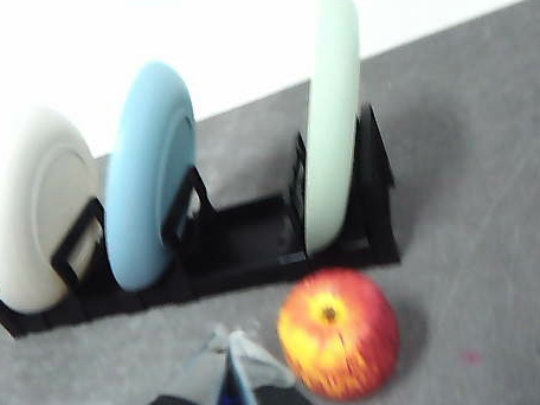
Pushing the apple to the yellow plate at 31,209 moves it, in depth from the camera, farther
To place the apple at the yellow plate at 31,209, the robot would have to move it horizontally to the left in the image.
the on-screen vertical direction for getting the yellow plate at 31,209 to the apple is down
